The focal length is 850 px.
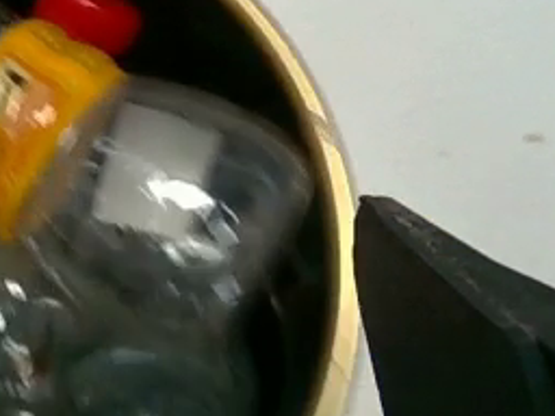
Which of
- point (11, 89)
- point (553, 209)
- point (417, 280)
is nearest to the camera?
point (417, 280)

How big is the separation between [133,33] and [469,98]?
0.309 metres

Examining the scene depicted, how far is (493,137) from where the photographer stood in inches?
20.38

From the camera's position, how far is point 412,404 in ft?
0.403

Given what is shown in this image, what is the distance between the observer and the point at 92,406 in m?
0.218

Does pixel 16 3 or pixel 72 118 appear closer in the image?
pixel 72 118

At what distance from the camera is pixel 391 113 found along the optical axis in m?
0.512

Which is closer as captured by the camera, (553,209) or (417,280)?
(417,280)

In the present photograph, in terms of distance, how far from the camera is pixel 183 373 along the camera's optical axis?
0.221 m

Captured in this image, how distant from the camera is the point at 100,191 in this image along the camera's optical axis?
0.676 ft

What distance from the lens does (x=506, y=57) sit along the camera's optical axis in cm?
53.4

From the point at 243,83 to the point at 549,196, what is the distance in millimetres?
319

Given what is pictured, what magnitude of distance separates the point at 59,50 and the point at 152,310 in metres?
0.070

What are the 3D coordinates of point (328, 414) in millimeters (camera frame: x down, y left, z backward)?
(46, -11, -202)

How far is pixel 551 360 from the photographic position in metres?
0.084

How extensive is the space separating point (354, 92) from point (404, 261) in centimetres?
39.7

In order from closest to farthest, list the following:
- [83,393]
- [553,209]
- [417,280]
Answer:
1. [417,280]
2. [83,393]
3. [553,209]

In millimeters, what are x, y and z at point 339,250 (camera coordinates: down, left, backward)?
(10, -14, -212)

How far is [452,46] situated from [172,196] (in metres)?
0.361

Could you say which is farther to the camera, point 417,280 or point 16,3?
point 16,3

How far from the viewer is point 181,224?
0.684 ft

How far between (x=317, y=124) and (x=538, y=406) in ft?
0.459

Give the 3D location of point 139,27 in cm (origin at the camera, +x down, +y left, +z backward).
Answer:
(-5.6, 4.2, -25.7)
